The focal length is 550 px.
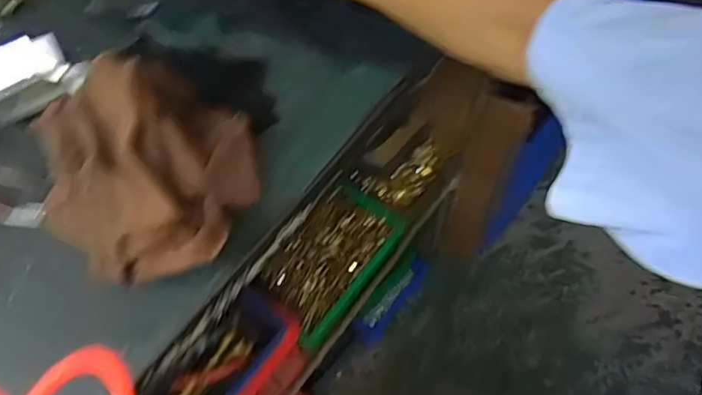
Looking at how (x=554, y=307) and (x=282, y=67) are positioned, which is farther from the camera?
(x=554, y=307)

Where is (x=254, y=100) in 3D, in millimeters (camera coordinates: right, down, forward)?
(-98, -99, 558)

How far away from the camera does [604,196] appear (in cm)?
36.0

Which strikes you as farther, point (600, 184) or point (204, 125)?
point (204, 125)

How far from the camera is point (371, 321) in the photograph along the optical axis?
3.788 ft

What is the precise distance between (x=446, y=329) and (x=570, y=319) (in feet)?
0.910

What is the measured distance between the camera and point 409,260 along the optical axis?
4.013 feet

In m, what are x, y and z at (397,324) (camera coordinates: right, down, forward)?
(0.098, 0.271, 1.168)

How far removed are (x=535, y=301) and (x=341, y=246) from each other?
56.8 centimetres

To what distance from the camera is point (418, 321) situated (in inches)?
46.54

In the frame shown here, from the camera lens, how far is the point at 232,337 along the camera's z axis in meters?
0.721

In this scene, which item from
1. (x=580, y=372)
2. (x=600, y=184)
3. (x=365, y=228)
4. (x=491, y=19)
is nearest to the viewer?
(x=600, y=184)

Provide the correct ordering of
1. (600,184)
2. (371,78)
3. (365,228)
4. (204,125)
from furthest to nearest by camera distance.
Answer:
(365,228)
(371,78)
(204,125)
(600,184)

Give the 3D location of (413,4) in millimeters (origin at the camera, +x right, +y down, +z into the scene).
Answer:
(54, -166, 472)

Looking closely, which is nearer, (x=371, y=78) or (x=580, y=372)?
(x=371, y=78)

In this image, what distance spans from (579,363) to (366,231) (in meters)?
0.617

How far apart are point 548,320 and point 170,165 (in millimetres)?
1005

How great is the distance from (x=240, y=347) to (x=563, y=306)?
79.9 cm

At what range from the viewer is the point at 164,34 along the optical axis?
594mm

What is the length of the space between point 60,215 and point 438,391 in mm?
854

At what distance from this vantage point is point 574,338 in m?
1.198

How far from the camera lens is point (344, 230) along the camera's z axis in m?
0.883

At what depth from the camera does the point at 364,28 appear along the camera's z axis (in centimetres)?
62.3
